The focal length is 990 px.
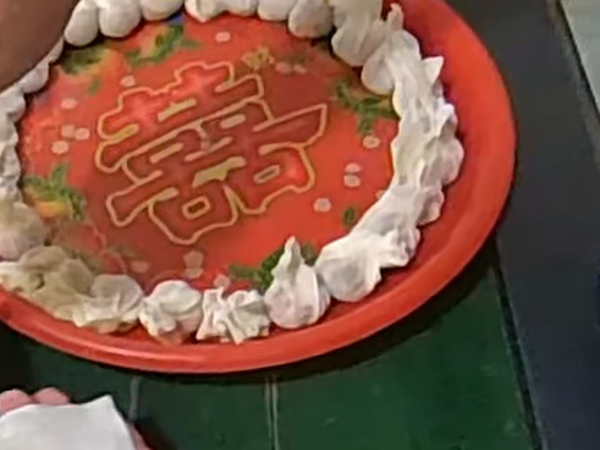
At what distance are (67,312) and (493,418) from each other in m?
0.183

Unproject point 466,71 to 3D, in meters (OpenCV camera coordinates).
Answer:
(0.083, -0.077, 0.513)

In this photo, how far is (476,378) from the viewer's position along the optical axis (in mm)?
430

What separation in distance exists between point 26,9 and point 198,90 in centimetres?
24.3

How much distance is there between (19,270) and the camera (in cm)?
42.6

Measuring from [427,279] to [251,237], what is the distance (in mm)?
89

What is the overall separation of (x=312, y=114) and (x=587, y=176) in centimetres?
14.6

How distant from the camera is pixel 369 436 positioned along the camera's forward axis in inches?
16.16

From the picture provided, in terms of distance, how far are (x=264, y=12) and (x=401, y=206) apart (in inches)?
6.74

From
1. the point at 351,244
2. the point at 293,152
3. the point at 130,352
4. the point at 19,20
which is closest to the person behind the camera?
the point at 19,20

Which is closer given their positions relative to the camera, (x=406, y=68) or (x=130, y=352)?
(x=130, y=352)

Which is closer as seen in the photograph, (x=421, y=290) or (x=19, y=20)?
(x=19, y=20)

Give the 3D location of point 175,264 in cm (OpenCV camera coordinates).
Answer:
(-5.8, 1.9, 46.0)

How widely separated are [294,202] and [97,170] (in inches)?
4.03

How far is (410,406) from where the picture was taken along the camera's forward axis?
42.0 cm

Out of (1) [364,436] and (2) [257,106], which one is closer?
(1) [364,436]

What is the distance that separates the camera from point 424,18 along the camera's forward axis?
1.746 ft

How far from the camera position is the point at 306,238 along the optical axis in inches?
18.93

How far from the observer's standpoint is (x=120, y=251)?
0.463 meters

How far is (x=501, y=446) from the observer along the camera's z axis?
411 mm

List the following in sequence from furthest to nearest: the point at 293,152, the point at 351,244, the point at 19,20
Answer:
the point at 293,152 > the point at 351,244 > the point at 19,20

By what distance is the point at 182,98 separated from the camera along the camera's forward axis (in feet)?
1.735

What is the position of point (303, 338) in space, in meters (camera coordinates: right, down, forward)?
(0.001, 0.046, 0.408)
